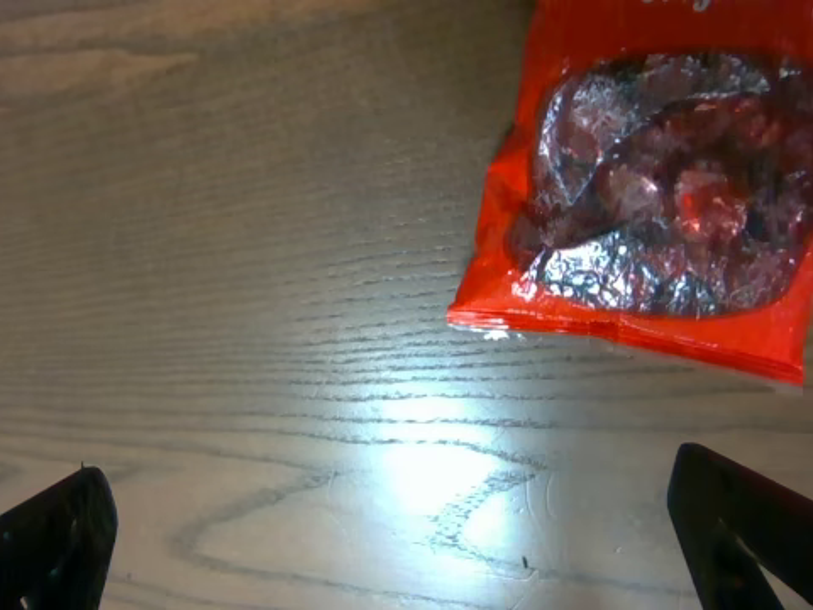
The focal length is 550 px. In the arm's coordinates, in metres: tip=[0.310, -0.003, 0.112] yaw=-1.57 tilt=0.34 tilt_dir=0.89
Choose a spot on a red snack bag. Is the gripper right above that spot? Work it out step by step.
Red snack bag: pixel (681, 168)
Spot straight below the gripper: (463, 327)
Error right in the picture ≈ 0.062 m
Error up in the picture ≈ 0.058 m
Picture right, in the arm's axes = (cos(yaw), sin(yaw)) = (cos(-1.57), sin(-1.57)) = (0.001, -1.000)
Picture up, in the arm's axes = (-sin(yaw), cos(yaw)) = (1.000, 0.001)
Move = error right · picture right + error up · picture up = 0.062 · (0.001, -1.000) + 0.058 · (1.000, 0.001) = (0.058, -0.062) m
Goal = tip + move = (0.310, -0.003) + (0.058, -0.062) = (0.368, -0.065) m
Length of the move = √(0.058² + (-0.062)²) = 0.085 m
Lined up (within 0.02 m)? 0.085 ≥ 0.02, so no
